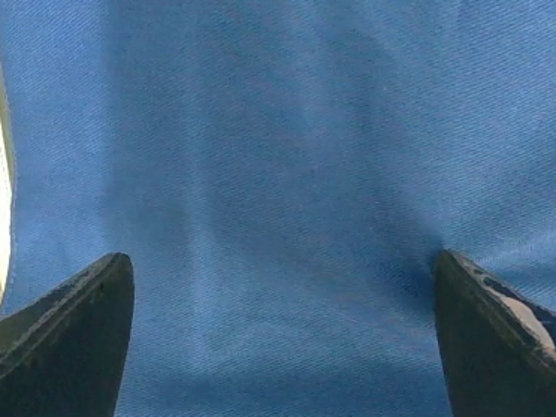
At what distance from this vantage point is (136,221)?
162 mm

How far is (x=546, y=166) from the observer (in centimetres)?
13.7

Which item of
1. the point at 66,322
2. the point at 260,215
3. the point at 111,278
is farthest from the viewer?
the point at 260,215

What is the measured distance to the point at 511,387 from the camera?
0.096 meters

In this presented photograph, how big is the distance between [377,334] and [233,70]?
0.072 m

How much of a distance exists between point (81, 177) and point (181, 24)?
47 millimetres

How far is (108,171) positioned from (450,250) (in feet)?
0.275

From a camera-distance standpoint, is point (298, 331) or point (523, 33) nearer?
point (523, 33)

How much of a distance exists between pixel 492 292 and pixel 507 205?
0.035 meters

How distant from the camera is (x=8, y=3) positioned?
15.2 cm

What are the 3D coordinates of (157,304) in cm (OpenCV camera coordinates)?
(-3.1, 2.5, 16.8)

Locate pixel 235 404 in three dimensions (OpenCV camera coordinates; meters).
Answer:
(-0.011, 0.052, 0.172)

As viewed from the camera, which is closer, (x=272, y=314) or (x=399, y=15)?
(x=399, y=15)

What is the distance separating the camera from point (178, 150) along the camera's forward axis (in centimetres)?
15.4

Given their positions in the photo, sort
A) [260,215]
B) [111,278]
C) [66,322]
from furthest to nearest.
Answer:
[260,215], [111,278], [66,322]

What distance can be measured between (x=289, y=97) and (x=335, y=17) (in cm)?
2.0

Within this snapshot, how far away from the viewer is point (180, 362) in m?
0.171

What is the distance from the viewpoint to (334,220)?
0.151m

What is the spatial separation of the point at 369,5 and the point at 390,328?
0.076m

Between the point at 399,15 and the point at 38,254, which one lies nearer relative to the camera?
the point at 399,15

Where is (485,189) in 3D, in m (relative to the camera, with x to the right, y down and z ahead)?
(0.045, -0.004, 0.141)

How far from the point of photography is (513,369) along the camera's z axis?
95 mm

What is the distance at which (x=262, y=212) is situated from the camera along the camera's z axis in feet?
0.504
